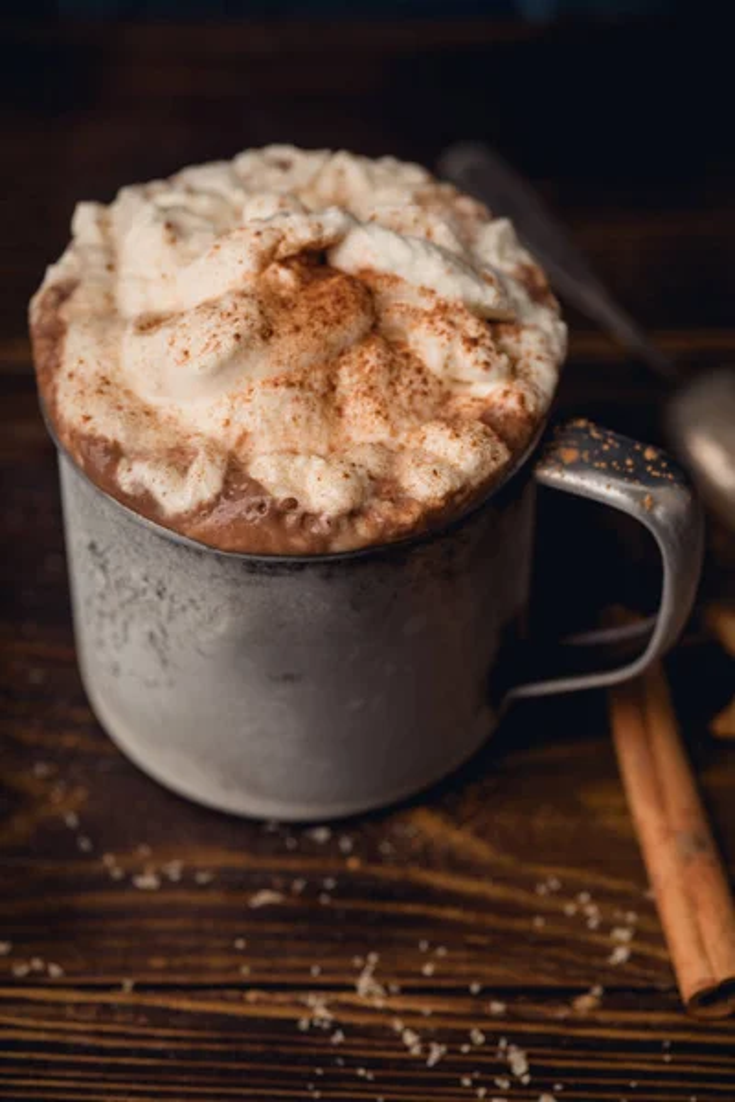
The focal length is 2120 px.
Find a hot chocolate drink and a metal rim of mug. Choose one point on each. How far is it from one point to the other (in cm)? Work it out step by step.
Hot chocolate drink: at (296, 349), depth: about 35.7 cm
Metal rim of mug: at (304, 557), depth: about 34.6 cm
Offset in the image plane: about 3.5 cm
Depth offset = 35.7 - 34.6 = 1.1 cm
Total distance = sqrt(offset in the image plane^2 + depth offset^2) = sqrt(3.5^2 + 1.1^2) = 3.7 cm
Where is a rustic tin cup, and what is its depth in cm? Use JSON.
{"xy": [340, 638], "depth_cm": 36.0}
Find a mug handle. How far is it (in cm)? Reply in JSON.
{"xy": [658, 513], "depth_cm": 36.0}
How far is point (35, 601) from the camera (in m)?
0.442
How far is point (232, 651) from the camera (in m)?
0.362
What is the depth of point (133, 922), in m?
0.386
